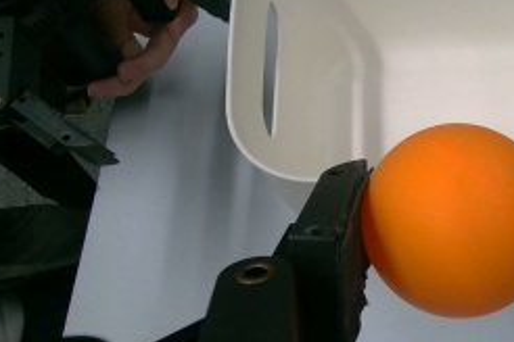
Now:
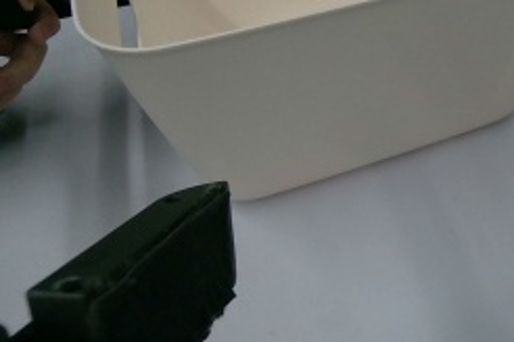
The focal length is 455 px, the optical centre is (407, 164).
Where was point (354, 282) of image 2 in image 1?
out of view
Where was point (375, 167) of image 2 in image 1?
hidden
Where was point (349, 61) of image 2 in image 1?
hidden
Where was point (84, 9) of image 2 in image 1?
[237, 87]
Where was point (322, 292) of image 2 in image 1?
out of view
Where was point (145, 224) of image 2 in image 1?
on the gripper
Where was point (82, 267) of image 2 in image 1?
on the gripper
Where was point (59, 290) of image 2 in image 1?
on the gripper
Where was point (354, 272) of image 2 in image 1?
out of view
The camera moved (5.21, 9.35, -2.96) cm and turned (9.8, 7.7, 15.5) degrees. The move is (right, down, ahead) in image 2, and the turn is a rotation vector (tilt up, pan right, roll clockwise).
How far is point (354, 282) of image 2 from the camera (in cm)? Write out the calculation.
Same point in image 1: out of view, so can't triangulate
Depth by eye ≈ 28.0 cm
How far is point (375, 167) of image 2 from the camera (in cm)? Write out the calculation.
Same point in image 1: hidden, so can't triangulate
Depth by eye ≈ 32.7 cm
